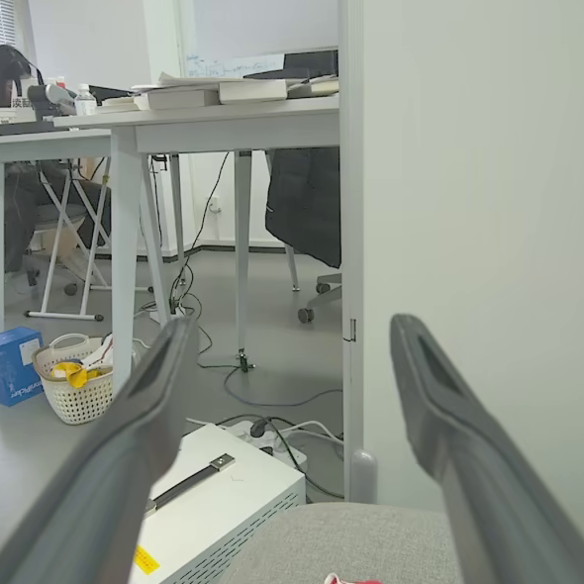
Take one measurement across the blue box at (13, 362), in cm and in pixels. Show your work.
Real size ≈ 18.9 cm
Edges: (6, 331), (23, 399)
Size in pixels = √((23 - 6)² + (399 - 331)²) = 70 px
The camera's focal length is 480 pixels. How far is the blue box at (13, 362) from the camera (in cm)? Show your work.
Distance = focal length × real size / size in pixels = 480 × 18.9 / 70 = 129.6 cm
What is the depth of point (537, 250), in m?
0.51
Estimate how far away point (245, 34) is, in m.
2.40
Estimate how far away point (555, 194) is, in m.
0.49
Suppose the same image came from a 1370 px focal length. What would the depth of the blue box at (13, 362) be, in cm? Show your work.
Distance = focal length × real size / size in pixels = 1370 × 18.9 / 70 = 369.9 cm
